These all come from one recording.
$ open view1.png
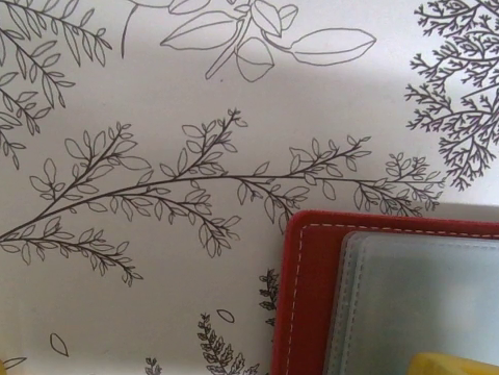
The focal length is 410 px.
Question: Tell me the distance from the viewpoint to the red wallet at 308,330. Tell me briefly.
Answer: It's about 10.2 cm away.

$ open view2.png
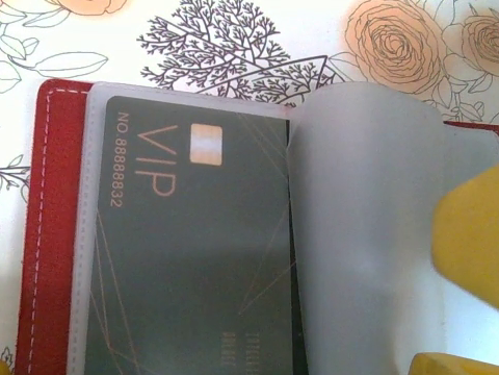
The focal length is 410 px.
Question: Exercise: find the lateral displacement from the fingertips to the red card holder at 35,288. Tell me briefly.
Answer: Around 4.1 cm left.

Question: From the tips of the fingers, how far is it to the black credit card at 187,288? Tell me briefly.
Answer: The gap is 2.0 cm.

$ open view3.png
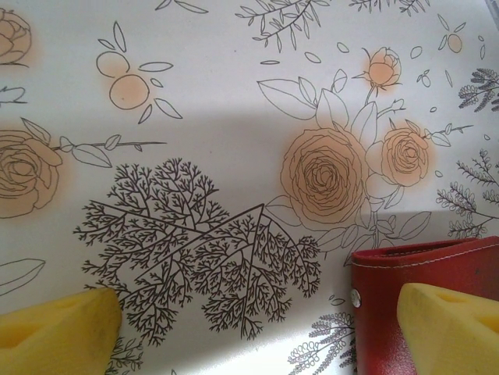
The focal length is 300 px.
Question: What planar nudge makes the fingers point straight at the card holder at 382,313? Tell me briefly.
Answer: Move 4.3 cm right and 1.3 cm down to align with the card holder at 382,313.

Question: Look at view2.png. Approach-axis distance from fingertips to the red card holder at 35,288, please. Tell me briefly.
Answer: That'd be 1.0 cm.

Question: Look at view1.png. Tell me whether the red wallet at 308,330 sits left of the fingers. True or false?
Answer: false

